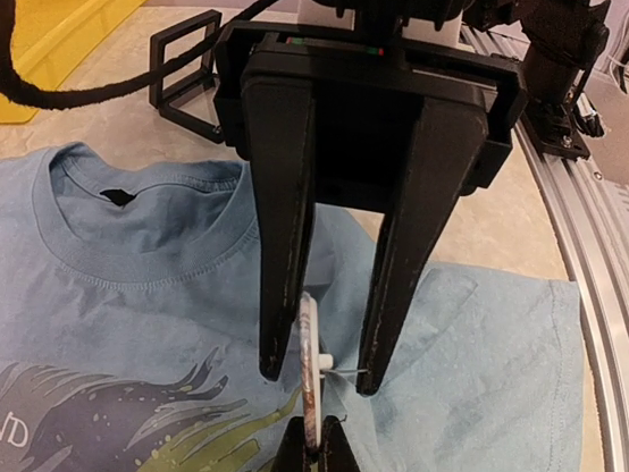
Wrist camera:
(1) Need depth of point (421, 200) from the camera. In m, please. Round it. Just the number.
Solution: 0.10
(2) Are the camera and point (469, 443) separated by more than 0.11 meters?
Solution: Yes
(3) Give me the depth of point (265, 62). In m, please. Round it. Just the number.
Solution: 0.10
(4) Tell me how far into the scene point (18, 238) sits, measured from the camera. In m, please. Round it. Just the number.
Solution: 0.21
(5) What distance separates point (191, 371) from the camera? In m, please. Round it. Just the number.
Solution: 0.18
